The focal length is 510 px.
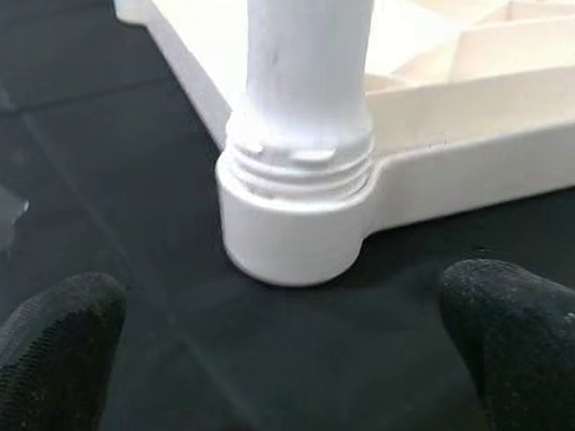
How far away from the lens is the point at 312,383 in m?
0.159

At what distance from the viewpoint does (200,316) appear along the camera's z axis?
0.578 feet

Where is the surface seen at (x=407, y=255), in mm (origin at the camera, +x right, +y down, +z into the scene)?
(48, 16, 208)

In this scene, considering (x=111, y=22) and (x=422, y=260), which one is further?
(x=111, y=22)

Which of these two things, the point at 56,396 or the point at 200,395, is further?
the point at 200,395

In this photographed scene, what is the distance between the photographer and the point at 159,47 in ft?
1.224

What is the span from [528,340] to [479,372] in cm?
1.5

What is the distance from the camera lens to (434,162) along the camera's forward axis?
0.201 metres

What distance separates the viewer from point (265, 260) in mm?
183

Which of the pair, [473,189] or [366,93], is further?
[473,189]

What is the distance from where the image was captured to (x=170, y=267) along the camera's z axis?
7.66 inches

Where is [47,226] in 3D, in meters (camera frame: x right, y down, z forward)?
(-0.102, 0.005, 0.209)

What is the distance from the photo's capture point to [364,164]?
0.171 meters

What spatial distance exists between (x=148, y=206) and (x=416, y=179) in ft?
0.379

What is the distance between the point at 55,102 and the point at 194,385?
225mm

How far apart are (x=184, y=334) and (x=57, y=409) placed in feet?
0.338

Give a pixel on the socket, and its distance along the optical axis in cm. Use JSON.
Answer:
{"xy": [297, 211], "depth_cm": 16.7}

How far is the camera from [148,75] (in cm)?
34.2
